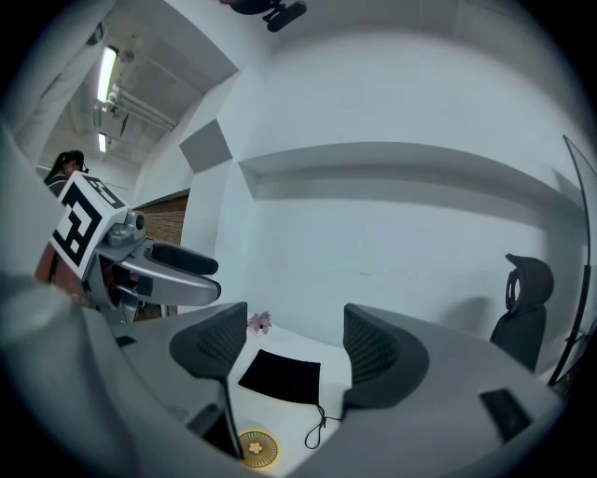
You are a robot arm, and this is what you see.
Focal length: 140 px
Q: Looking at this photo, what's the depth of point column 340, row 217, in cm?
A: About 55.8 cm.
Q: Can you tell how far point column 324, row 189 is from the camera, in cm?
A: I'd say 59.5 cm.
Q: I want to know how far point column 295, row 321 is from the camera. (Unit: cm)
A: About 58.8 cm from the camera.
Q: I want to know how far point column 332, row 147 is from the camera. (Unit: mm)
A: That's 446 mm.
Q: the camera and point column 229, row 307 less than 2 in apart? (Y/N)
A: N.
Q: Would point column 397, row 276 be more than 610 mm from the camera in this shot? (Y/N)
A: N.
